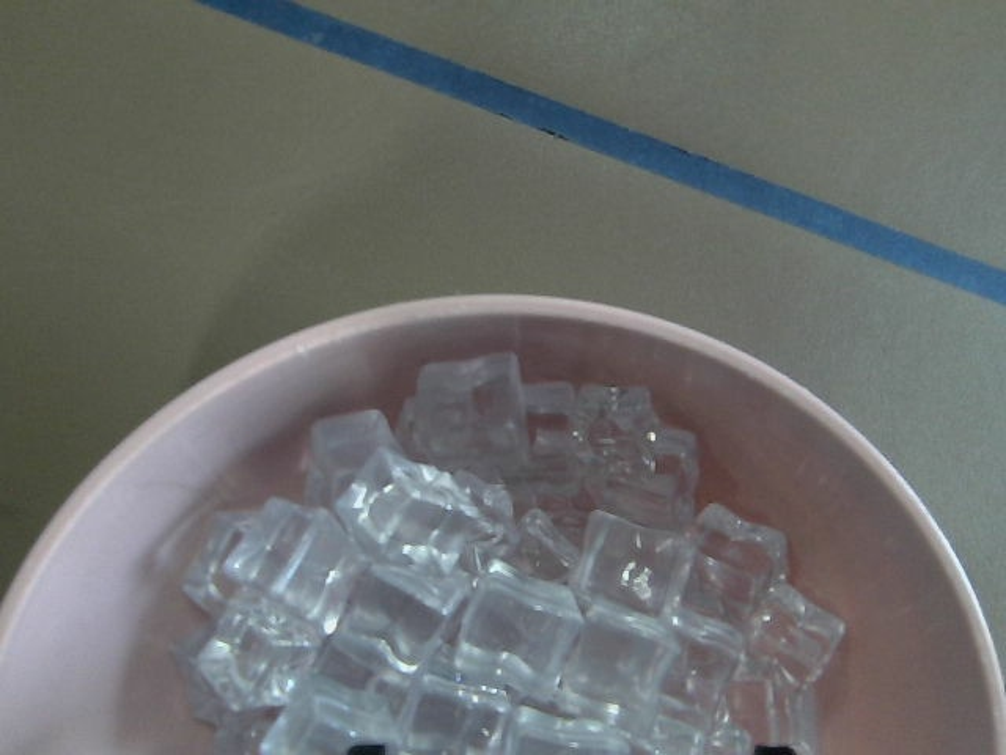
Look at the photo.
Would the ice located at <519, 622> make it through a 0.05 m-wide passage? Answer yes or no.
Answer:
yes
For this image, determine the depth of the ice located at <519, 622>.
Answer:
Looks like 0.174 m.
